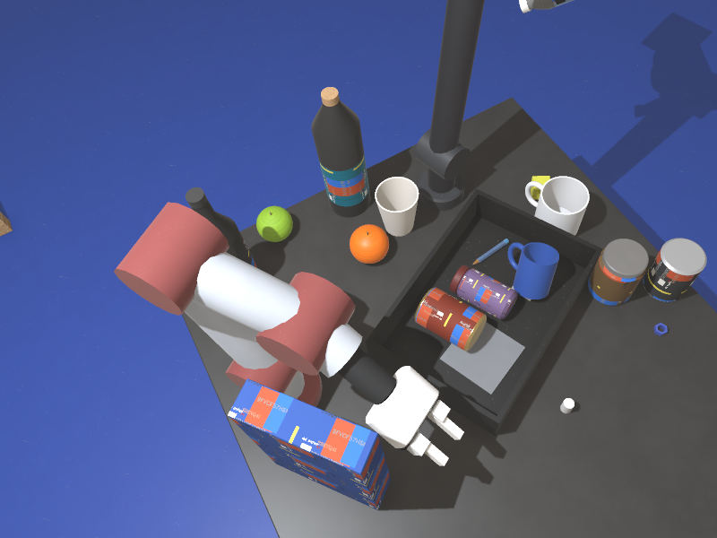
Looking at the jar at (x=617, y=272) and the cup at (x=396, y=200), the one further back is the cup.
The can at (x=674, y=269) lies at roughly 42 in from the camera.
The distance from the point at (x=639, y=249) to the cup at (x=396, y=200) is 18 in.
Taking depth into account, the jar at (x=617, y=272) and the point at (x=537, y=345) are 7 in apart.
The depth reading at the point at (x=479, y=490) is 40 in.
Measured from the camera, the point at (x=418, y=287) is 46 in away.
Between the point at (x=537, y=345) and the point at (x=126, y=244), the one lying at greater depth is the point at (x=126, y=244).
